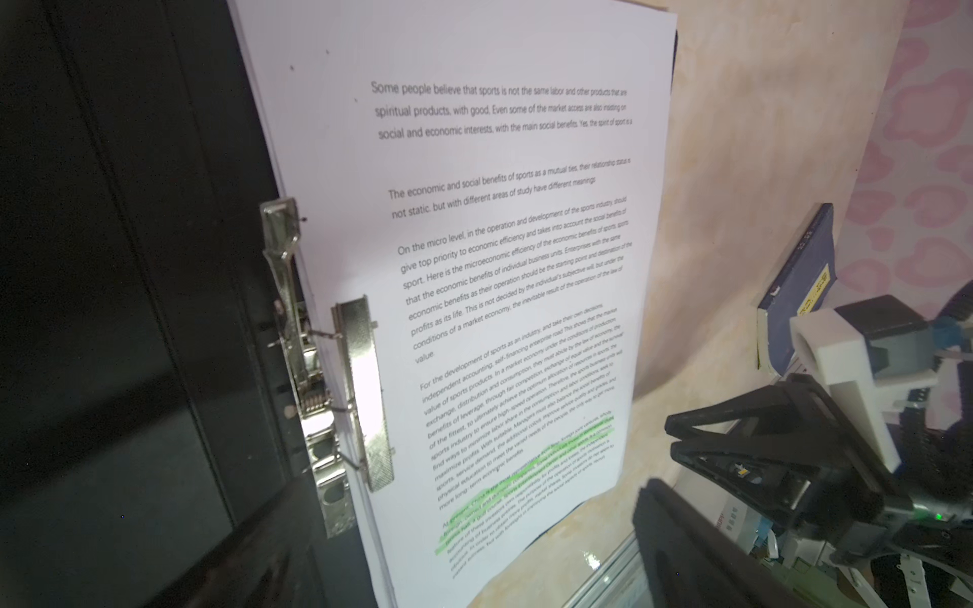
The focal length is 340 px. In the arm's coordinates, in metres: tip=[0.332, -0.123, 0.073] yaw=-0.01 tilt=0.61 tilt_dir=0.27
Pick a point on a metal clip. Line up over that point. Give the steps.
Metal clip: pixel (364, 389)
Spot straight below the gripper: (386, 390)
Error right in the image ≈ -0.014 m
Error up in the image ≈ 0.012 m
Image right, in the arm's axes = (cos(yaw), sin(yaw)) = (cos(-0.01), sin(-0.01)) = (1.000, -0.010)
Image up, in the arm's axes = (-sin(yaw), cos(yaw)) = (0.010, 1.000)
Move = error right × image right + error up × image up = -0.014 × (1.000, -0.010) + 0.012 × (0.010, 1.000) = (-0.014, 0.012) m
New position = tip + move = (0.332, -0.123) + (-0.014, 0.012) = (0.318, -0.111) m
Distance to move = √((-0.014)² + 0.012²) = 0.018 m
Lined up already (within 0.02 m)? 0.018 < 0.02, so yes
